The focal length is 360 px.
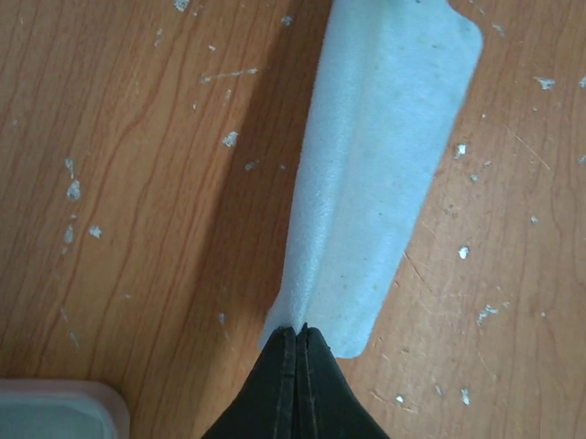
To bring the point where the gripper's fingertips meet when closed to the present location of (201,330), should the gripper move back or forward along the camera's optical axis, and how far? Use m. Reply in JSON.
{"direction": "forward", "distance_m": 0.036}

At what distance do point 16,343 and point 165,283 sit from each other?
55mm

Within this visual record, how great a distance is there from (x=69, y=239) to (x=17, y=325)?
3.5 centimetres

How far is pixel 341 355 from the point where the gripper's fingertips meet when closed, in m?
0.045

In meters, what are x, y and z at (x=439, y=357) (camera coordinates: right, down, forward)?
(0.058, 0.054, 0.139)

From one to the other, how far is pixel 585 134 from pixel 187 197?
0.544ft

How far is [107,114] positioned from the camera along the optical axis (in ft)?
0.429

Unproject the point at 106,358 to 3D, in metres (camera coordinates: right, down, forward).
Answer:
(-0.066, 0.050, 0.127)

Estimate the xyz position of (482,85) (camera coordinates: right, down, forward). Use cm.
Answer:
(7.9, -5.6, 14.6)

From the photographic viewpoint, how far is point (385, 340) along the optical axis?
13.8 cm

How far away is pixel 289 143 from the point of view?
13.7 centimetres

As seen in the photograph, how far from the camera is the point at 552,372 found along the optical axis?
5.67 inches

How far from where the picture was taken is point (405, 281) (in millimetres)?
139

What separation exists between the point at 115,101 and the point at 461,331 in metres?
0.159

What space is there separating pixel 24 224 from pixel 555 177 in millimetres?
207

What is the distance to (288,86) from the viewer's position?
0.138m

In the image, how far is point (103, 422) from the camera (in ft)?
0.379

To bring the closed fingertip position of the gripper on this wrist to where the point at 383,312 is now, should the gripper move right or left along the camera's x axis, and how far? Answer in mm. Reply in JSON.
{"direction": "right", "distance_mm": 35}

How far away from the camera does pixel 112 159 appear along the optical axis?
0.130m

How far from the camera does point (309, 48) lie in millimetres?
139

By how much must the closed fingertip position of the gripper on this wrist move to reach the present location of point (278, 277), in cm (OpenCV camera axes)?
(-0.6, -1.4, 4.0)

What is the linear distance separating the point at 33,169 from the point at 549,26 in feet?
0.699
